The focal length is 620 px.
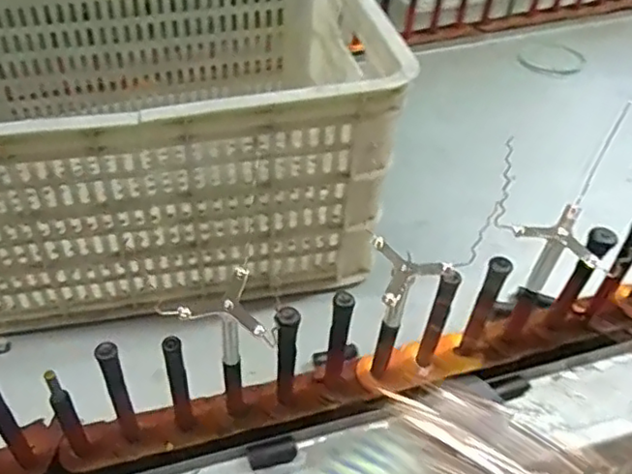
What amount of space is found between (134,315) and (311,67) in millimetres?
447

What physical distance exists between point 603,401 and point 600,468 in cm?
10.3

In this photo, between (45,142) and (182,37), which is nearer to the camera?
(45,142)

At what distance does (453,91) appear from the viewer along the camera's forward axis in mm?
1084

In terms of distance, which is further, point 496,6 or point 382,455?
point 496,6

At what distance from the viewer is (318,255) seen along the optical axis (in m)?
0.740

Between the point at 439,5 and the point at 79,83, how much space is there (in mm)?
677

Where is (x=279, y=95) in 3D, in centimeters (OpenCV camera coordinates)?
(-3.5, -12.8, 55.1)

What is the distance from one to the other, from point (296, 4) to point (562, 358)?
555 millimetres

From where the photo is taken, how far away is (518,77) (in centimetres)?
112.4

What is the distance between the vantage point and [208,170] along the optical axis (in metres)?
0.604

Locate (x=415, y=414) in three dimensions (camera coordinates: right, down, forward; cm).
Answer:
(4.8, 8.9, 32.2)

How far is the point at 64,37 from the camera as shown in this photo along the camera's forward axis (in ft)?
2.671

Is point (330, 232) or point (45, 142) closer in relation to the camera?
point (45, 142)

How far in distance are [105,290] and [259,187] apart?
0.238 metres

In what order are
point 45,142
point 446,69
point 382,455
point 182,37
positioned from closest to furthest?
point 382,455, point 45,142, point 182,37, point 446,69

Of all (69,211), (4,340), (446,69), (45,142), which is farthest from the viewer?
(446,69)

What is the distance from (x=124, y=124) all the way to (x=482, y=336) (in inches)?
16.90

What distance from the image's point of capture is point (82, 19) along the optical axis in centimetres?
80.3

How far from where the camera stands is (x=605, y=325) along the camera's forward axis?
0.715 metres

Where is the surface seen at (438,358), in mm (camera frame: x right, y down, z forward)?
(126, 128, 681)

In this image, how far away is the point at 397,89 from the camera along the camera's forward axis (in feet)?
1.912

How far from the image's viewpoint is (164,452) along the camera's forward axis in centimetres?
59.5
